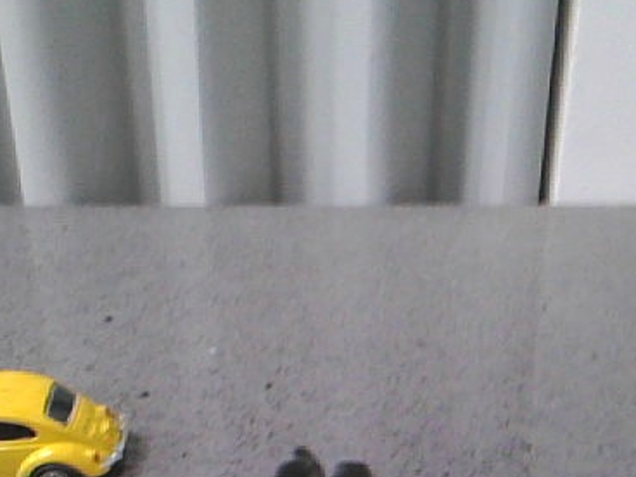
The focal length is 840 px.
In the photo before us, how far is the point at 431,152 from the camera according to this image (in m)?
0.685

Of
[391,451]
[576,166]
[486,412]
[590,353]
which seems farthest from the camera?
[576,166]

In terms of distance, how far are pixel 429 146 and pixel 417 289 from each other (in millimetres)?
197

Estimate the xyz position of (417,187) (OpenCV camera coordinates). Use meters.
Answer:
(0.081, -0.041, 0.689)

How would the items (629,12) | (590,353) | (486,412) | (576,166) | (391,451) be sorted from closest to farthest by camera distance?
(391,451) → (486,412) → (590,353) → (629,12) → (576,166)

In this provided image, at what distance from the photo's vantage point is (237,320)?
48.0cm

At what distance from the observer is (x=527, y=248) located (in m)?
0.581

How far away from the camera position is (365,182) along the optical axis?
67.0 centimetres

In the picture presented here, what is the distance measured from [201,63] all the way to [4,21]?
145mm

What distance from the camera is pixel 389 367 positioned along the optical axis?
1.402ft

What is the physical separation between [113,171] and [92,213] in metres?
0.045

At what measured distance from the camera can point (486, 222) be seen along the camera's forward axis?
24.84 inches

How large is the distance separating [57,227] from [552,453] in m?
0.410

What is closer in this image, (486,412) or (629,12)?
(486,412)

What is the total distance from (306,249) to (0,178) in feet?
0.921

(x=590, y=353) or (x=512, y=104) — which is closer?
(x=590, y=353)

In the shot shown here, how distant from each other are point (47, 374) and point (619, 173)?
0.451m

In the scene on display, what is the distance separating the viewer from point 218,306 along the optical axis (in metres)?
0.498

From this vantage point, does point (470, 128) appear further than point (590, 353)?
Yes

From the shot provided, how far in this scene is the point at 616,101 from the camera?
0.637 m

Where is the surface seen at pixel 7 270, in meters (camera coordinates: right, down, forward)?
(-0.200, 0.021, 0.549)

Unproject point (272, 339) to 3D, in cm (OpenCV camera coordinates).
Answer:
(-2.5, 5.5, 45.7)

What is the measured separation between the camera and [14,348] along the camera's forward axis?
450 mm
